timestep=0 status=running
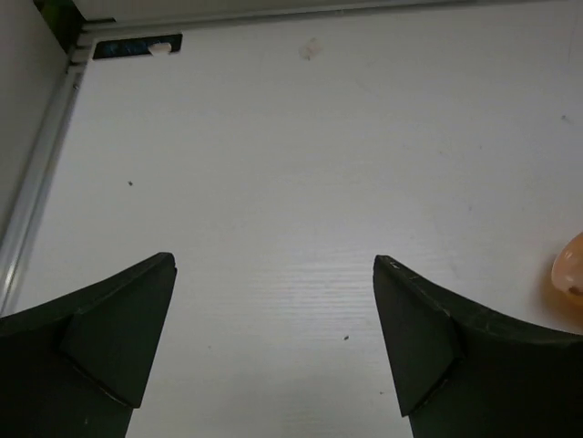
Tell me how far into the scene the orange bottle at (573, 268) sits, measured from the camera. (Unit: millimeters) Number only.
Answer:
257
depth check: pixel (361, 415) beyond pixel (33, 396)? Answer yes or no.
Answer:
yes
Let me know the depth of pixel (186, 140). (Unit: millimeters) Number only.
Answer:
371
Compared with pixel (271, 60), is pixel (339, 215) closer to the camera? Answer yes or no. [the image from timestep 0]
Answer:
yes
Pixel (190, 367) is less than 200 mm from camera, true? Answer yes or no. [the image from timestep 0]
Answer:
no
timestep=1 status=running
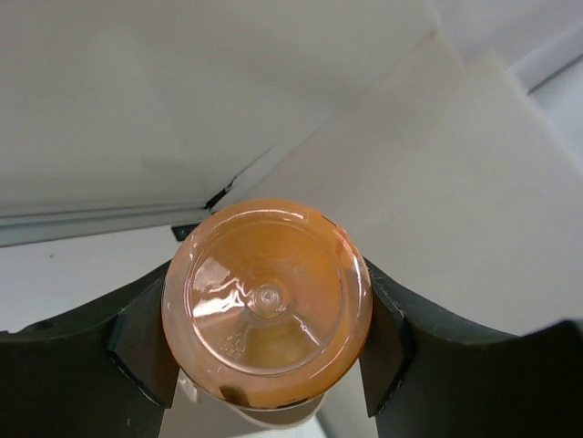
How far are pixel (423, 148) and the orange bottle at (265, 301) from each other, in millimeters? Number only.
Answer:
550
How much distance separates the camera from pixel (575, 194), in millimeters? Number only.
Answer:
472
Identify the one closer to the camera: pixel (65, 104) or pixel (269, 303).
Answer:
pixel (269, 303)
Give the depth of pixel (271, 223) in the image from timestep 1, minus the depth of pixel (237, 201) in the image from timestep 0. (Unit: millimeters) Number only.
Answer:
-223
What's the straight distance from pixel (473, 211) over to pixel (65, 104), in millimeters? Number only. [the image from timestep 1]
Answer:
558
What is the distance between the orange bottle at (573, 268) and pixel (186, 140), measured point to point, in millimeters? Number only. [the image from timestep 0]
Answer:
353
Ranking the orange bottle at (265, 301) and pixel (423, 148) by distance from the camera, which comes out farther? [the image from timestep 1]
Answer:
pixel (423, 148)
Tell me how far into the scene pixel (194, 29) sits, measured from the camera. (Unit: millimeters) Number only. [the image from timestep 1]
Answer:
350
